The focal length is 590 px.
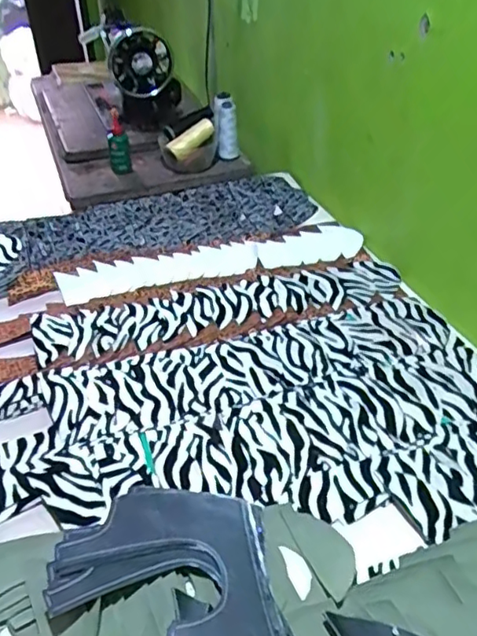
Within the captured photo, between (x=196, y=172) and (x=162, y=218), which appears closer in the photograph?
(x=162, y=218)

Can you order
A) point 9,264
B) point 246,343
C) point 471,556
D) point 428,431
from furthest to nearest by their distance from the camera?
point 9,264
point 246,343
point 428,431
point 471,556

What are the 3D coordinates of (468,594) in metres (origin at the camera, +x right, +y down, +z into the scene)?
(0.191, 0.230, 0.486)

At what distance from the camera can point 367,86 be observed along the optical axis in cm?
89.0

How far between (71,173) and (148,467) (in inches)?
35.35

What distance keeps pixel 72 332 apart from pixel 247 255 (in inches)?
12.19

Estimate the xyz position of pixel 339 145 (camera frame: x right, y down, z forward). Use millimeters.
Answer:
(175, -299, 1029)

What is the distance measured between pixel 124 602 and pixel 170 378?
11.35 inches

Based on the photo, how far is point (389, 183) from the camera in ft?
2.956

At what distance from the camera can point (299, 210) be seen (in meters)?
1.084

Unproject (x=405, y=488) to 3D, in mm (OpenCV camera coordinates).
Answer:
(164, 168, 579)

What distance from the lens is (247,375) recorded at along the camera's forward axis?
2.398 feet

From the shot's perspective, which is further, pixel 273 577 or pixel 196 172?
pixel 196 172

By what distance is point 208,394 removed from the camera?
0.705 meters

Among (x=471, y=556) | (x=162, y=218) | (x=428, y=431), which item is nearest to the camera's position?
(x=471, y=556)

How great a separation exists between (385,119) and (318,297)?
0.910ft

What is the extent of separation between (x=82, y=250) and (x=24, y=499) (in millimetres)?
515

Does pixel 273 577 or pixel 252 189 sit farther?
pixel 252 189

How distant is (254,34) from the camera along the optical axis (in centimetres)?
130.6

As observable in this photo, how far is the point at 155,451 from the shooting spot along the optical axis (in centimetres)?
63.0

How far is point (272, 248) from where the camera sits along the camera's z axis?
0.980 metres

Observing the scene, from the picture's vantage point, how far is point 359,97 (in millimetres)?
920

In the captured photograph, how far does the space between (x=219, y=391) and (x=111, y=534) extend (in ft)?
0.755
